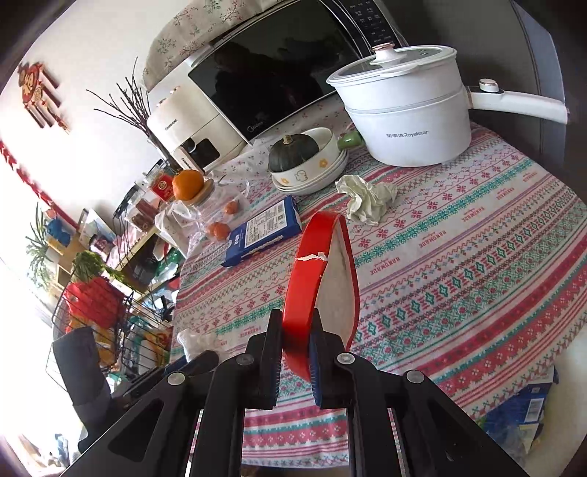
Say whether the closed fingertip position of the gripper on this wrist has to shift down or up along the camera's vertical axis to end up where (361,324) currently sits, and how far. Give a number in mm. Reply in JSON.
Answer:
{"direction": "down", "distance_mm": 38}

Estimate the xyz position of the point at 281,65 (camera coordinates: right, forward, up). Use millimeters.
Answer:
(-28, 353, 413)

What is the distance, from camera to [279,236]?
0.395 metres

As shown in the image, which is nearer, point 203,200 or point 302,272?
point 302,272

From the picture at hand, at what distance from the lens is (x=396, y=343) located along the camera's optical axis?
204 millimetres

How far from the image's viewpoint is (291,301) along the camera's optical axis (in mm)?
103

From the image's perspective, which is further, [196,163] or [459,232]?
[196,163]

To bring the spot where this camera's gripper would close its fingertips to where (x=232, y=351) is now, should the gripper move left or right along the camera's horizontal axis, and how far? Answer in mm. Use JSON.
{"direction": "left", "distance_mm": 98}

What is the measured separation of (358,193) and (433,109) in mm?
171

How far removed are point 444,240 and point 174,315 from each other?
54.8 centimetres

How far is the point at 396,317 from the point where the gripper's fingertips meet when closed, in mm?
143

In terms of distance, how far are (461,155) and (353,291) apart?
330 millimetres

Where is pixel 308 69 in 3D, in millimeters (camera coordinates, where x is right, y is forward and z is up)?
(29, 364, 410)

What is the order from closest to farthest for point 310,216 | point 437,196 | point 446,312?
1. point 446,312
2. point 437,196
3. point 310,216

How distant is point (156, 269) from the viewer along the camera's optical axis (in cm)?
95.1

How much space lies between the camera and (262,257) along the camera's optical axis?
412 millimetres

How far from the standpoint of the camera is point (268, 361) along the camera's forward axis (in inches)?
3.03

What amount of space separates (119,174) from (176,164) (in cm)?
43.5

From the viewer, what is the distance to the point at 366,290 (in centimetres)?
26.1

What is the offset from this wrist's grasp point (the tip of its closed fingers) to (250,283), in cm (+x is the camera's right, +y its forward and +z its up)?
(-7.8, 25.7, -0.8)

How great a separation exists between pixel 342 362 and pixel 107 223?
1.455m

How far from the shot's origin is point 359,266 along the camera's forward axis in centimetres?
28.5

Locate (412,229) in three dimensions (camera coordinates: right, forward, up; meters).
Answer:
(0.155, 0.267, 0.037)

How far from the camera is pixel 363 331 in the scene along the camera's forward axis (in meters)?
0.234

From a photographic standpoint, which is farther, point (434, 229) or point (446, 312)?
point (434, 229)

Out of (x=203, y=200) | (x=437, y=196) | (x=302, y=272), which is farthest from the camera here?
(x=203, y=200)

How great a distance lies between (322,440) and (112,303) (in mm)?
563
